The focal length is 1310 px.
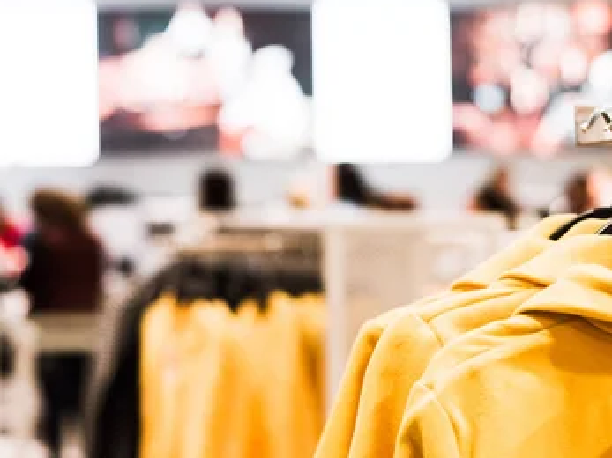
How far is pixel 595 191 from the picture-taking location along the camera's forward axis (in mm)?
6646

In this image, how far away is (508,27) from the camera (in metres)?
9.15

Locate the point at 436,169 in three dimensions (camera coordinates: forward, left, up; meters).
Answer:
(9.14, -0.91, 0.41)

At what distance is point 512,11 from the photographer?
30.1ft

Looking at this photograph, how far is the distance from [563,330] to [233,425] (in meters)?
1.60

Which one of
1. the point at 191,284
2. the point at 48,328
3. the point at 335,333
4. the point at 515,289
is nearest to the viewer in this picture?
the point at 515,289

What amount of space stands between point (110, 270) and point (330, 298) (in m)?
4.91

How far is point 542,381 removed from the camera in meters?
1.02

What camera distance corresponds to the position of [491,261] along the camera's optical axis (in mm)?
1223

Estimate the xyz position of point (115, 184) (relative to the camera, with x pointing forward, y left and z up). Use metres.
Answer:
(8.80, 1.29, 0.30)

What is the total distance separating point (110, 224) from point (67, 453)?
1.47 meters

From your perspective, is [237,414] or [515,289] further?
[237,414]

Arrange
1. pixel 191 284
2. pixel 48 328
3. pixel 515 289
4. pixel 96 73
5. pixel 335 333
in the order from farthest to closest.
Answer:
pixel 96 73 > pixel 48 328 > pixel 191 284 > pixel 335 333 > pixel 515 289

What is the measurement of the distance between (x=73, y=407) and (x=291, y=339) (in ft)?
13.0

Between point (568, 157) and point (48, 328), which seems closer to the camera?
point (48, 328)

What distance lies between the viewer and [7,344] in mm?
6520

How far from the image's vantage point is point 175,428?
8.81 ft

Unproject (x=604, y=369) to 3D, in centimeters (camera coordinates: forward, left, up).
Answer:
(103, -23, -11)

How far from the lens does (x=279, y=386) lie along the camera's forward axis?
255 cm

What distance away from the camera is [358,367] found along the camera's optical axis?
118 centimetres

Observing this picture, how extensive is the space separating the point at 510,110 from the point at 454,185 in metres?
0.64

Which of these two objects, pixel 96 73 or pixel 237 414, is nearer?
pixel 237 414

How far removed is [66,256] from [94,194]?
1957 millimetres
